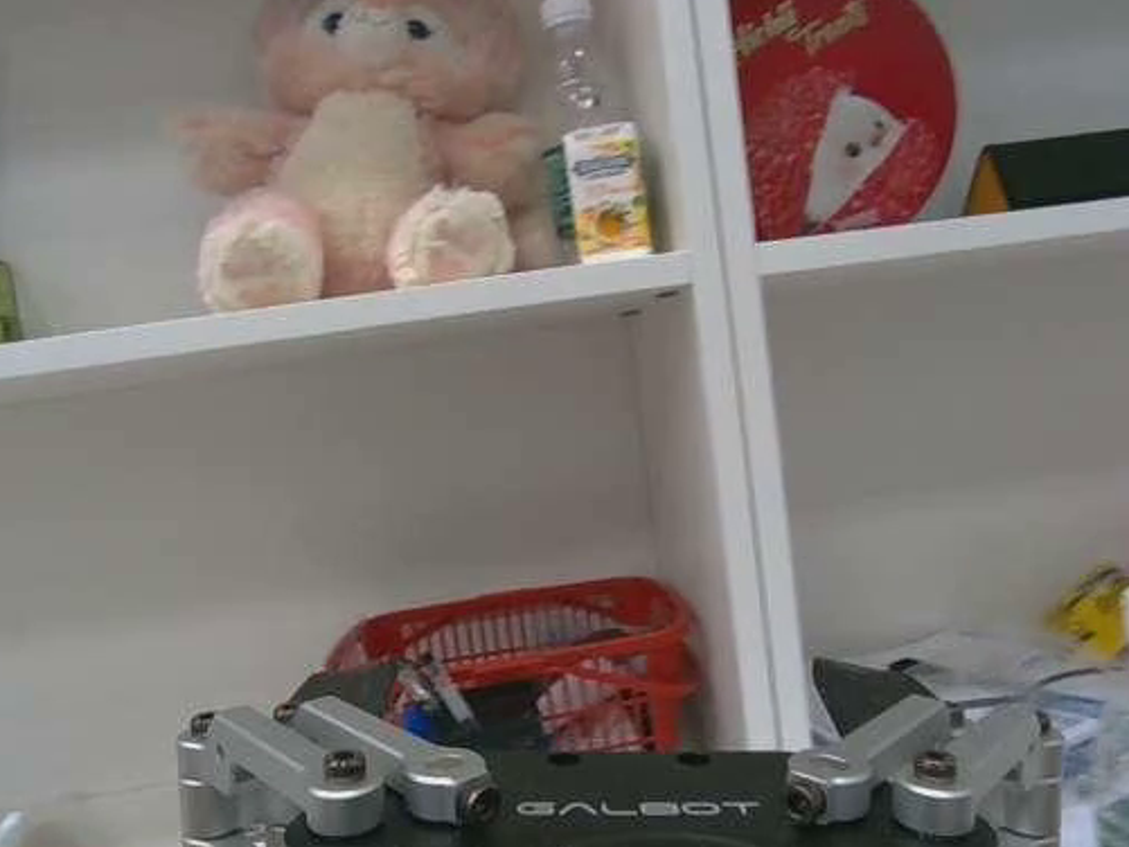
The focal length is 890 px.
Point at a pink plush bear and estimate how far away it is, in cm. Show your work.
Pixel: (386, 174)
Edges: (192, 147), (509, 103)
Apparent size = √((509 - 192)² + (147 - 103)²) = 320 px
True size ≈ 22.3 cm
Depth = focal length · true size / apparent size = 890 · 22.3 / 320 = 62.0 cm
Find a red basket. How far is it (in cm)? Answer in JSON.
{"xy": [607, 645], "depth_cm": 55.9}
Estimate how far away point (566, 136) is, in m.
0.505
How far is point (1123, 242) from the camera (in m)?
0.609
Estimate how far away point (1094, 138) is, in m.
0.642
